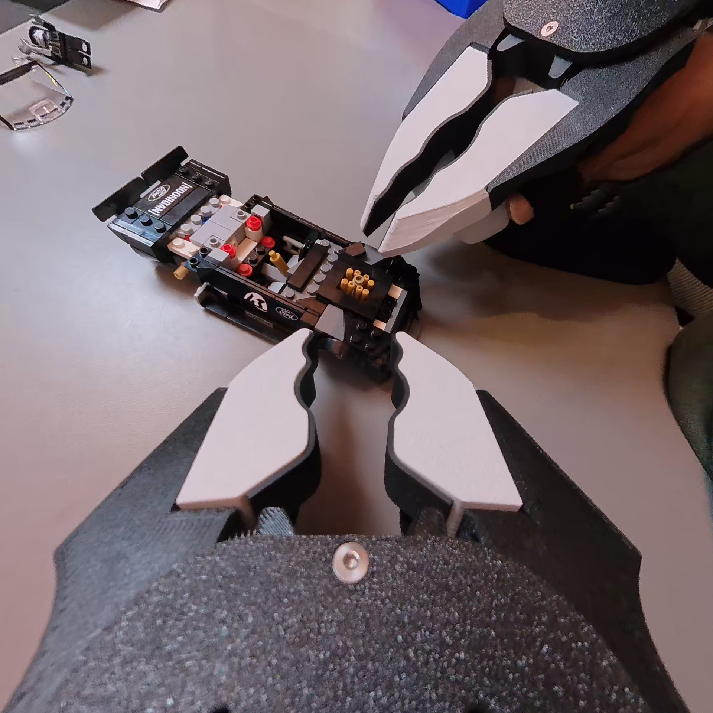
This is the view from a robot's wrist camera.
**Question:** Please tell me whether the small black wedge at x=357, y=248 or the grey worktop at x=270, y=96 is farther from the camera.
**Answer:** The grey worktop is more distant.

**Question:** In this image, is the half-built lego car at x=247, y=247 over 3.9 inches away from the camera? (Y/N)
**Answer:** Y

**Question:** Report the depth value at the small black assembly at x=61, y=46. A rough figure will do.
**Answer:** It's roughly 9 inches from the lens.

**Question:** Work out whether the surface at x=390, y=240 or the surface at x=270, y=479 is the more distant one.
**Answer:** The surface at x=390, y=240 sits farther back.

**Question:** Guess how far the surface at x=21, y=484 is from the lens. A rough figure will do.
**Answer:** I'd say 5 inches.

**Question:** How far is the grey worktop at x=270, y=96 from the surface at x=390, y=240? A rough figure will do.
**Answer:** My estimate is 8 inches.

